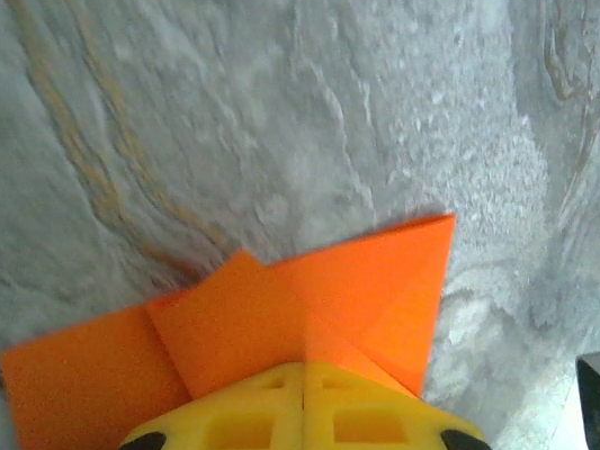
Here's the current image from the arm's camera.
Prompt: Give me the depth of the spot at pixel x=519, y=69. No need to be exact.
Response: I'd estimate 12 centimeters.

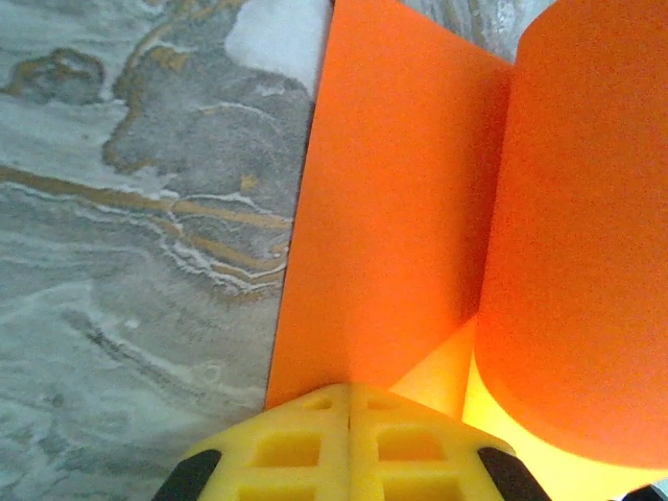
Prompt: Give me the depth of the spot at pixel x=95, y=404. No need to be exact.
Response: I'd estimate 6 centimeters.

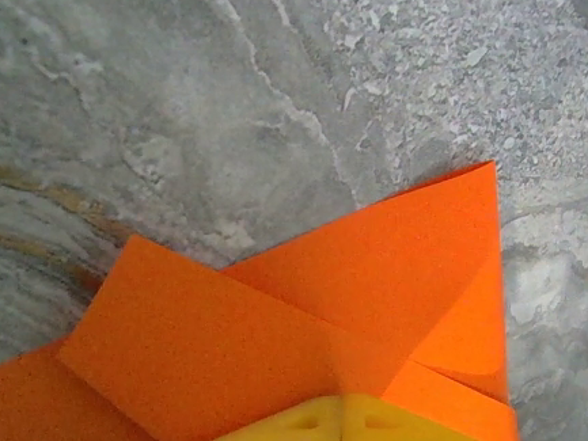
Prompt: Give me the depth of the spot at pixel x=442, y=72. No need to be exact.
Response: I'd estimate 9 centimeters.

